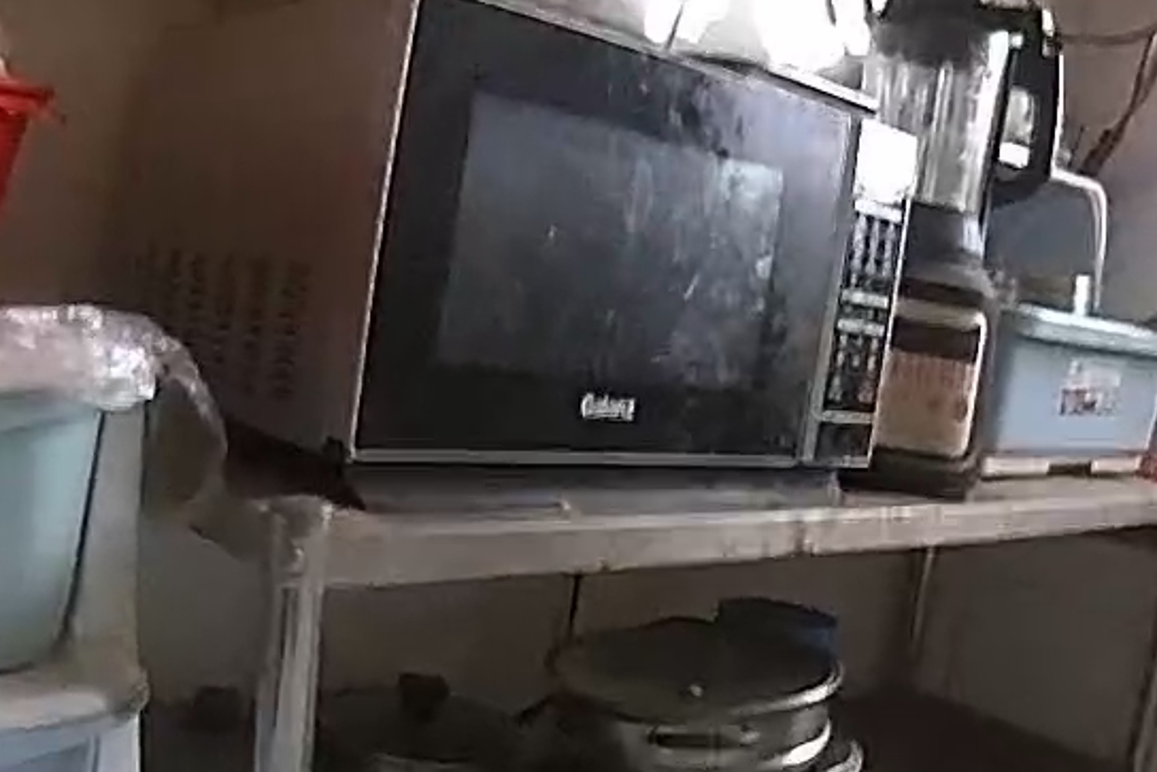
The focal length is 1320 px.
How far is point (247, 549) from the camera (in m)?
0.641
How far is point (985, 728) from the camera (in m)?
1.626
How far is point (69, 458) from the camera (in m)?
0.581
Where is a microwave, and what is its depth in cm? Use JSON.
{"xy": [417, 217], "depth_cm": 65.5}
